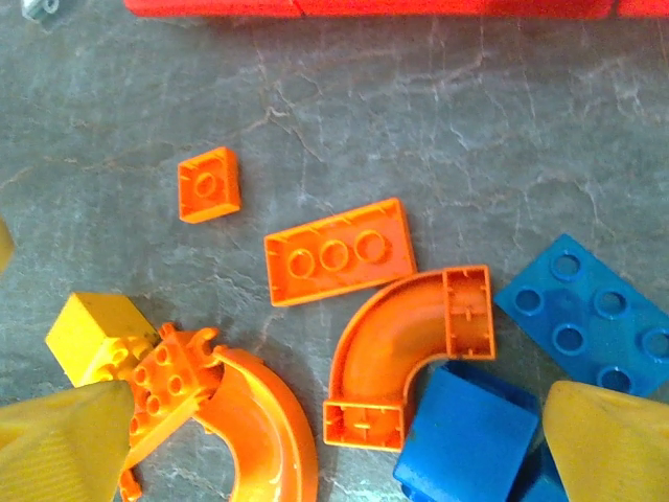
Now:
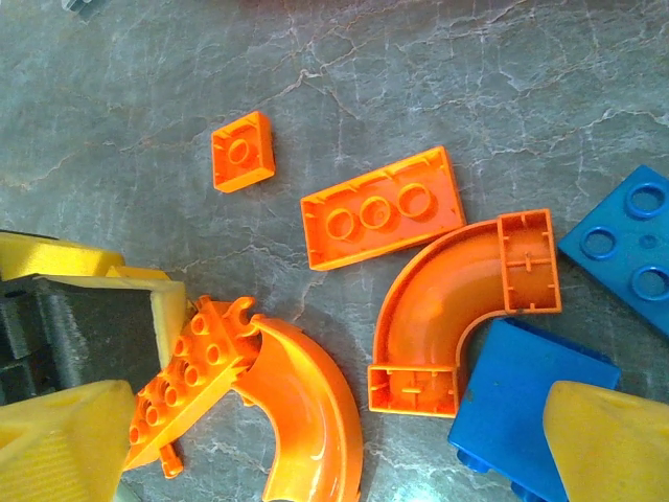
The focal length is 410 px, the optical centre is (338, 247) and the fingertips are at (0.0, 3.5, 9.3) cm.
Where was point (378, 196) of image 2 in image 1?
[338, 239]
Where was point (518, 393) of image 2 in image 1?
[456, 434]
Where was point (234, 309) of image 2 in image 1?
[197, 339]
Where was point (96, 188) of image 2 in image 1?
[56, 206]
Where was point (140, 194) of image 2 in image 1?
[103, 215]
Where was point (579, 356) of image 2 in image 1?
[506, 403]
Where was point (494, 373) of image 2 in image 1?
[435, 416]
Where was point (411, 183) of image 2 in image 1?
[368, 230]
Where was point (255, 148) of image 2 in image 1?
[221, 182]
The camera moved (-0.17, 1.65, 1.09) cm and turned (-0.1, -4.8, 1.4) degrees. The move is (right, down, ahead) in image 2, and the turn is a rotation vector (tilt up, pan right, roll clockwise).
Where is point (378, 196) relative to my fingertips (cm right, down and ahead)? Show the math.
Match in image 1: (338, 239)
Lens distortion: small
With the camera's turn undone = (338, 239) rotated by (0.1, 4.8, -1.4) degrees = (372, 238)
Disparity in y = 238 - 196 = 42 px
Pixels from centre = 238 - 247 = -9 px
Depth = (focal length * move down - pixels from centre * move ahead) / disparity = (410 * 1.65 - (-9) * 1.09) / 42 = (676.5 - (-9.81)) / 42 = 686.31 / 42 = 16.3 cm
Right of the camera = (x - centre x) * depth / focal length = (378 - 338) * 16.3 / 410 = 1.6 cm
Down from the camera = (y - centre y) * depth / focal length = (196 - 247) * 16.3 / 410 = -2.0 cm
From the fingertips = (right, down, depth) - fingertips = (1.6, -2.0, 16.3) - (0.0, 3.5, 9.3) = (1.6, -5.5, 7.0) cm
Between the fingers? no
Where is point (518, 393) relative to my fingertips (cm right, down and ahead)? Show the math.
Match in image 1: (456, 434)
Lens distortion: small
With the camera's turn undone = (456, 434) rotated by (0.1, 4.8, -1.4) degrees = (499, 435)
Disparity in y = 435 - 393 = 42 px
Pixels from centre = 435 - 247 = 188 px
Depth = (focal length * move down - pixels from centre * move ahead) / disparity = (410 * 1.65 - 188 * 1.09) / 42 = (676.5 - 204.92) / 42 = 471.58 / 42 = 11.2 cm
Right of the camera = (x - centre x) * depth / focal length = (518 - 338) * 11.2 / 410 = 4.9 cm
Down from the camera = (y - centre y) * depth / focal length = (393 - 247) * 11.2 / 410 = 4.0 cm
From the fingertips = (right, down, depth) - fingertips = (4.9, 4.0, 11.2) - (0.0, 3.5, 9.3) = (4.9, 0.5, 1.9) cm
Between the fingers? maybe
